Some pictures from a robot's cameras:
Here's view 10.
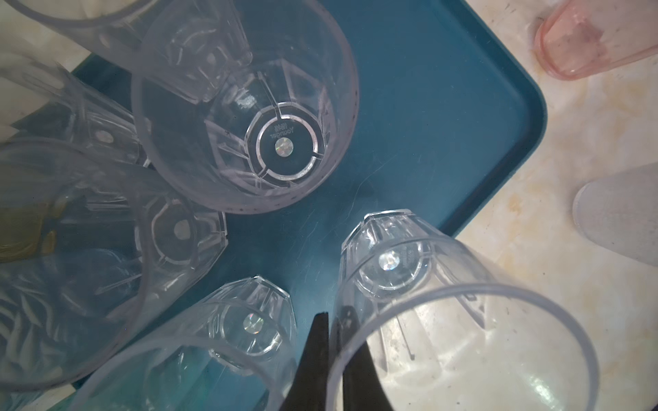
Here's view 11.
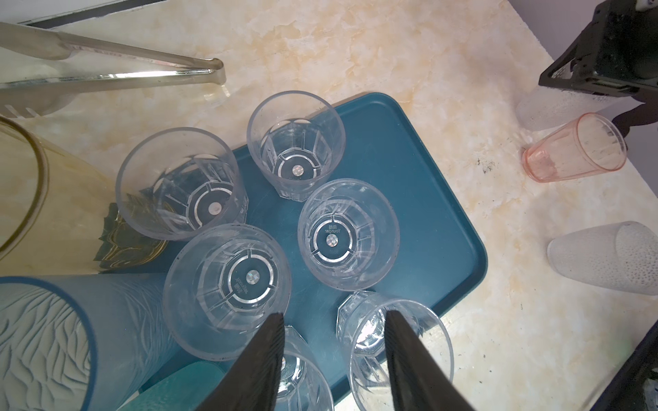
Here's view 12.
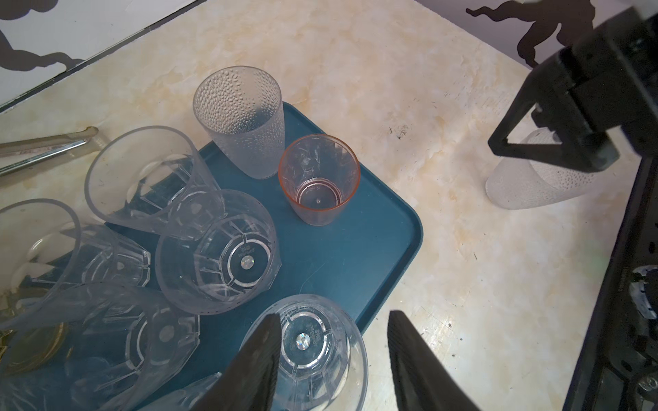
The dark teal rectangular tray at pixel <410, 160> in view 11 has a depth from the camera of 31cm.
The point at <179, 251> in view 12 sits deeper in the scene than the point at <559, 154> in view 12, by 3cm.
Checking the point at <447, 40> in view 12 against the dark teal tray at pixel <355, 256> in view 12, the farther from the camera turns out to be the point at <447, 40> in view 12.
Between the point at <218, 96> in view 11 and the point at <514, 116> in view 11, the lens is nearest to the point at <218, 96> in view 11.
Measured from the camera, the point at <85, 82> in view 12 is 33cm away.
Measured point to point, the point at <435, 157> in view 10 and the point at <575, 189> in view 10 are 12cm apart.
